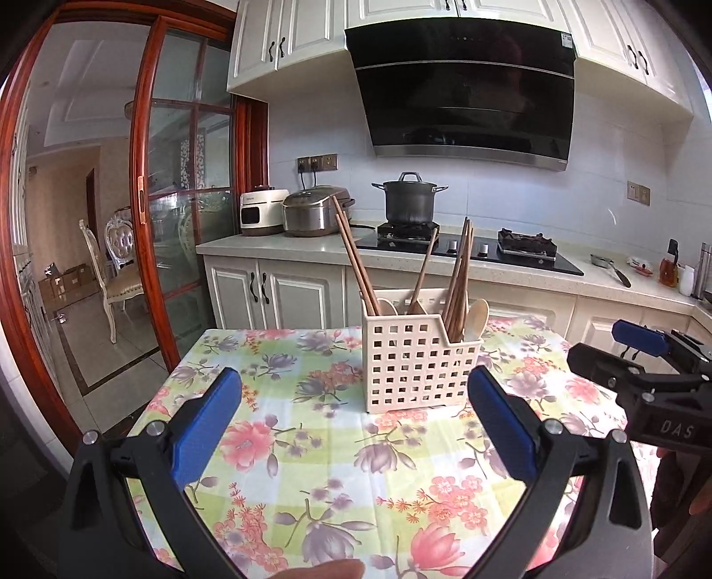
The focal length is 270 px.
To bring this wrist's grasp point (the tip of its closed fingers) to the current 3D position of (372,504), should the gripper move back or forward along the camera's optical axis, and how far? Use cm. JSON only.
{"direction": "forward", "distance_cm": 8.6}

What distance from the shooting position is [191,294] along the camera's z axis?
1.349 metres

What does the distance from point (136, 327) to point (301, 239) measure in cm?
222.2

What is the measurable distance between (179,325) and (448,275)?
1.356 m

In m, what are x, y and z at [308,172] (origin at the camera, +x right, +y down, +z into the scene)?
(-0.264, -0.686, 1.447)

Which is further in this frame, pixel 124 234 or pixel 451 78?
pixel 124 234

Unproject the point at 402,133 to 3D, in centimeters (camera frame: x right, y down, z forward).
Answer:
(20.8, -70.6, 105.8)

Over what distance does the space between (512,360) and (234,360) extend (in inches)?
20.39

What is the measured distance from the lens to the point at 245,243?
44.23 inches

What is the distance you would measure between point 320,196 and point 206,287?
886mm

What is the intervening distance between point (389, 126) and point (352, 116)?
0.319 meters

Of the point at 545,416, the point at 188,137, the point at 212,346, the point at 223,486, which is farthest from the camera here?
the point at 188,137

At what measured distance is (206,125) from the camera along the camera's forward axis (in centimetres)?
117.4

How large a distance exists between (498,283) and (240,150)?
61.38 inches

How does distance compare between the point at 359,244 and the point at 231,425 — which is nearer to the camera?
the point at 231,425

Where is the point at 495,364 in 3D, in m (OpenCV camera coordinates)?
(0.251, 0.128, 0.435)

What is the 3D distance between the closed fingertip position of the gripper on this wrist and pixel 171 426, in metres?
0.087

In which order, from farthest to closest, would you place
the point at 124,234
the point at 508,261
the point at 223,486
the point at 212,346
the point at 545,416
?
1. the point at 124,234
2. the point at 508,261
3. the point at 212,346
4. the point at 545,416
5. the point at 223,486

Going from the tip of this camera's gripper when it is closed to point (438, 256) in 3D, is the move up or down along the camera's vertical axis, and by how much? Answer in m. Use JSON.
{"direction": "up", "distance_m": 0.144}

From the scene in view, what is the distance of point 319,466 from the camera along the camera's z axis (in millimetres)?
263

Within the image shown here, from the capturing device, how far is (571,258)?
2.707 ft

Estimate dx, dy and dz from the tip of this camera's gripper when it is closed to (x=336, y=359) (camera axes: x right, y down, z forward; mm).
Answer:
(-33, 81, 343)

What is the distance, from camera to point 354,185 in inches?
54.02

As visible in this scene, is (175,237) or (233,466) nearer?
(233,466)

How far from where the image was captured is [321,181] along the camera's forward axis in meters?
1.437

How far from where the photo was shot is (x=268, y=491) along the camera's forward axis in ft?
0.742

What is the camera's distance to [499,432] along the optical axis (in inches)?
3.17
